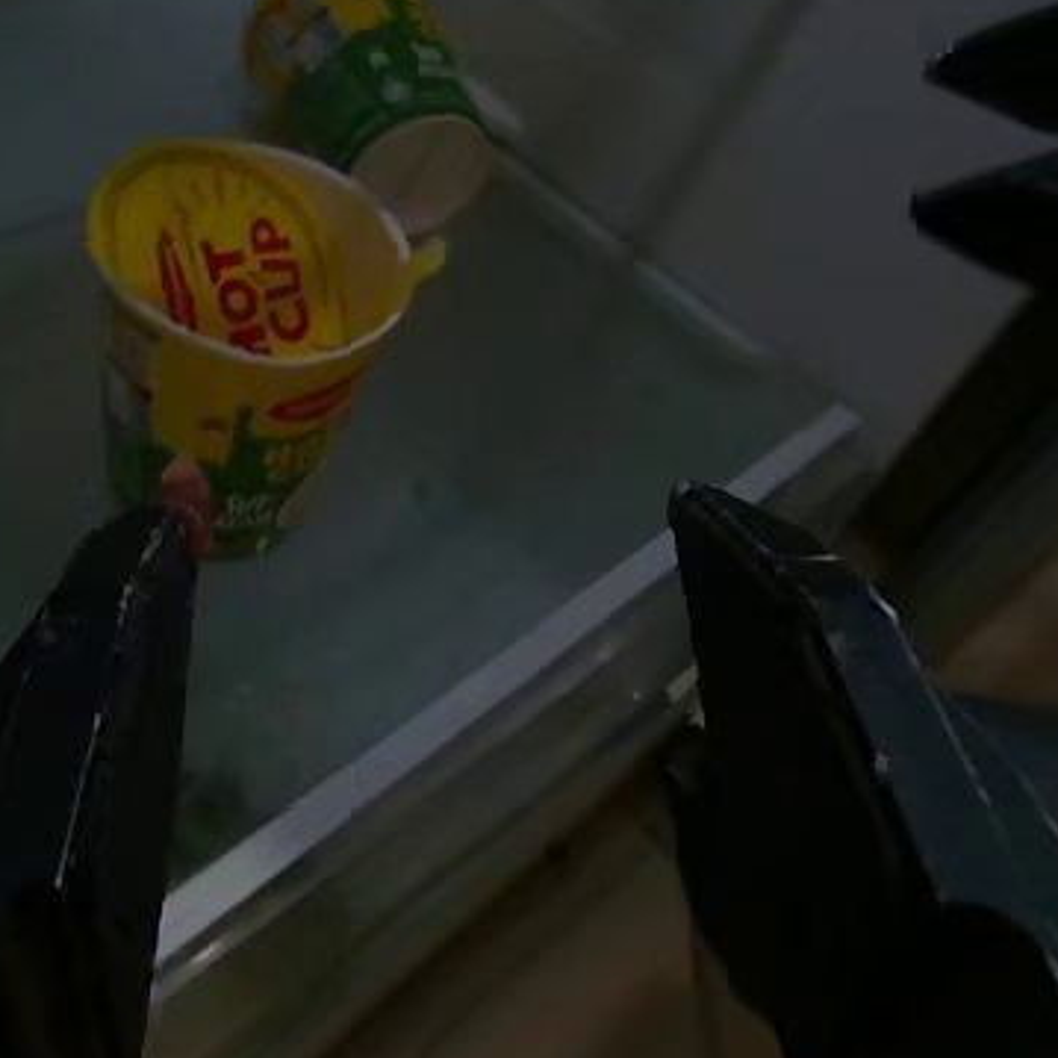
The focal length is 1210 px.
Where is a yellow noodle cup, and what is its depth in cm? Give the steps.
Location: (263, 278)
Edge pixels: (91, 255), (348, 405)
Size in the image = √((348 - 91)² + (405 - 255)²) = 298 px
Actual size ≈ 6.6 cm
Depth = focal length × actual size / size in the image = 1210 × 6.6 / 298 = 26.8 cm
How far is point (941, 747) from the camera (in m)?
0.072
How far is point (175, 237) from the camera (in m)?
0.279
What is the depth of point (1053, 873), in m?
0.065
